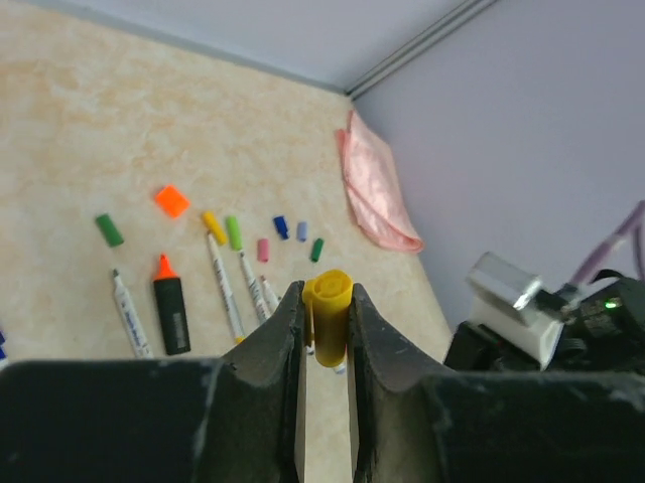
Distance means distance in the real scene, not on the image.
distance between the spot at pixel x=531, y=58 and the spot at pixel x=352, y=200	45 centimetres
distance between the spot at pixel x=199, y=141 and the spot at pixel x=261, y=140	12 centimetres
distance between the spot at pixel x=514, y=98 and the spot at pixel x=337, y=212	45 centimetres
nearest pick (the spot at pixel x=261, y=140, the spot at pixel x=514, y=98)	The spot at pixel x=261, y=140
